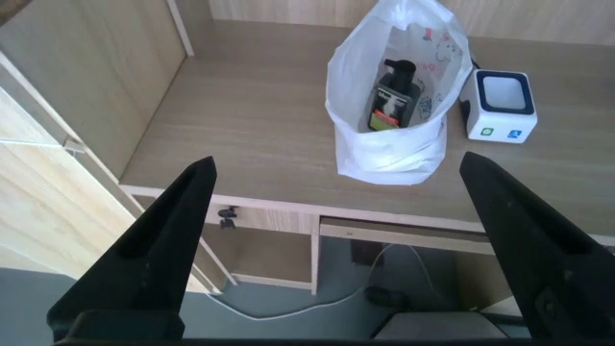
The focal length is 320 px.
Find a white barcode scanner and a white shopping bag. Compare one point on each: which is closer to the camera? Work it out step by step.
White barcode scanner: at (502, 106), depth ≈ 51.4 cm
White shopping bag: at (389, 144), depth ≈ 42.1 cm
Compare the depths: 42.1 < 51.4
Closer to the camera: white shopping bag
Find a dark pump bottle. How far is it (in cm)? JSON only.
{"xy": [389, 96], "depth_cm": 48.1}
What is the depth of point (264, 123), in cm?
56.7
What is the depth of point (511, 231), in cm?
9.8
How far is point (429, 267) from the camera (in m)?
1.119
